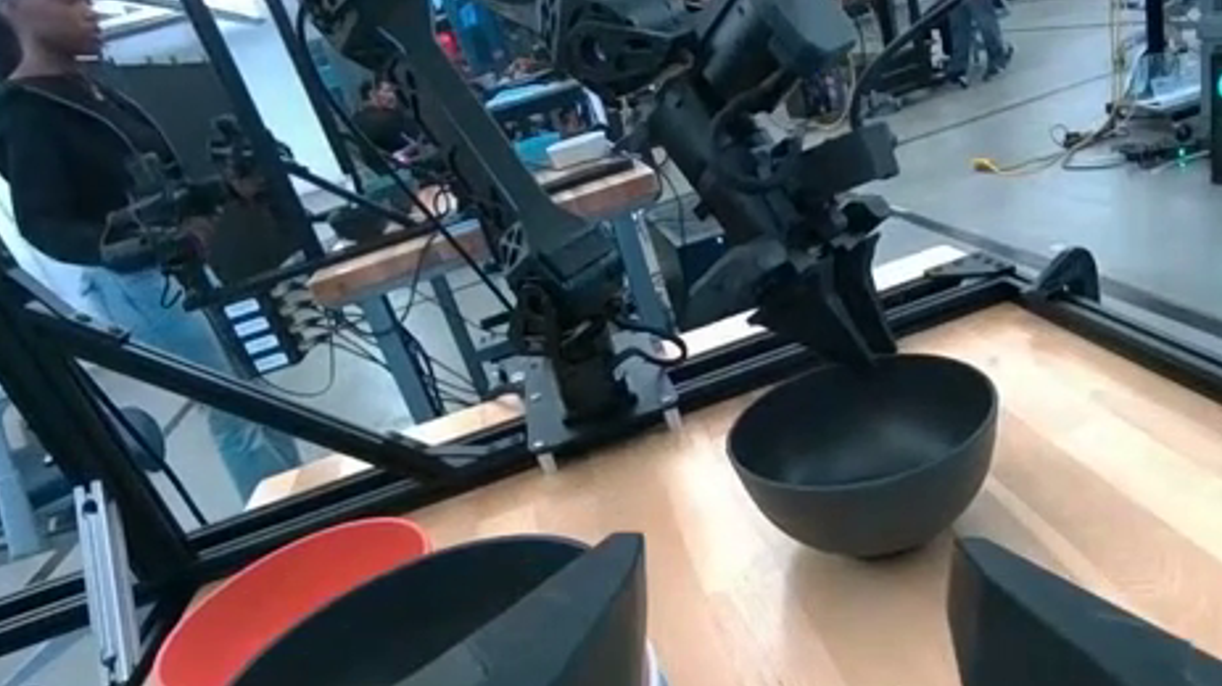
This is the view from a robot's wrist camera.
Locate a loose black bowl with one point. <861, 452>
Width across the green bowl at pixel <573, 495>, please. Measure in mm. Not found.
